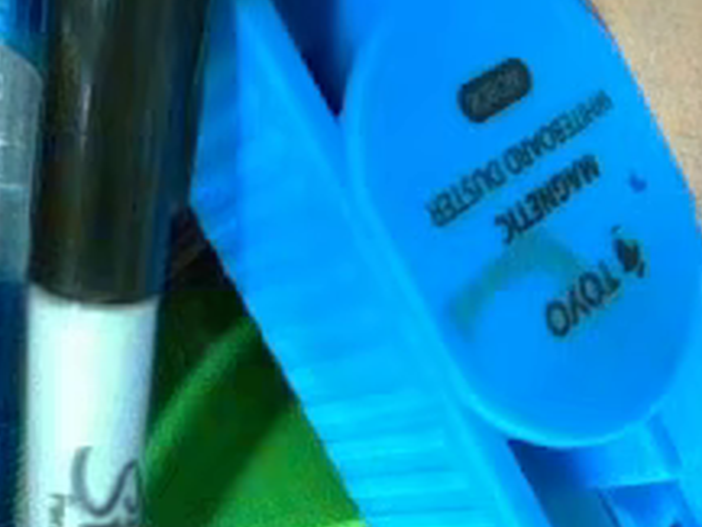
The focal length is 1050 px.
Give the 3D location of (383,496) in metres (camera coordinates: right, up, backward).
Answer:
(0.003, -0.025, -0.115)

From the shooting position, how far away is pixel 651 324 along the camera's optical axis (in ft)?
0.41

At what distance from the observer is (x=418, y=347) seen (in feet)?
0.35

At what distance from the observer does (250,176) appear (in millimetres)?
107

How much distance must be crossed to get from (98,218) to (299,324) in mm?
27

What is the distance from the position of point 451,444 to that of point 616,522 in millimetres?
43

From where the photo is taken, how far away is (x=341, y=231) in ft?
0.34

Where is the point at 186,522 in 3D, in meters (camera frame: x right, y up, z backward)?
(-0.021, -0.032, -0.127)

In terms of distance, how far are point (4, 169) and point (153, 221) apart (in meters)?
0.02

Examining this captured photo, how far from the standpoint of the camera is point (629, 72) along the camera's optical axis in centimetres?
13.3

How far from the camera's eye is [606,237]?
124mm

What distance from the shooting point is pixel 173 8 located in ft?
0.30

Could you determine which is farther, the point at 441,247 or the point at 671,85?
the point at 671,85

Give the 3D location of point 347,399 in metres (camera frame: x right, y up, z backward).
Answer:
(-0.001, -0.014, -0.112)

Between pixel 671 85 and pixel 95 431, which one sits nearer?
pixel 95 431

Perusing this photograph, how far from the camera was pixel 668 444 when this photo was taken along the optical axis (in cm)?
13.8

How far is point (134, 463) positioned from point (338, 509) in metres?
0.03

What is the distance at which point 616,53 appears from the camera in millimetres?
132

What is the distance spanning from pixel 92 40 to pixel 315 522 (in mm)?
65
